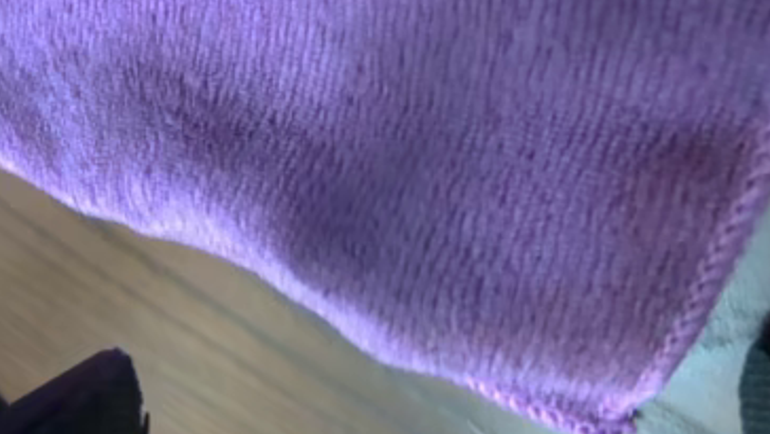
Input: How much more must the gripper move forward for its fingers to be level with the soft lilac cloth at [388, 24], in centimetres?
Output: 2.5 centimetres
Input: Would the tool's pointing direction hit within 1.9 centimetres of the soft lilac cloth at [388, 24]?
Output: no
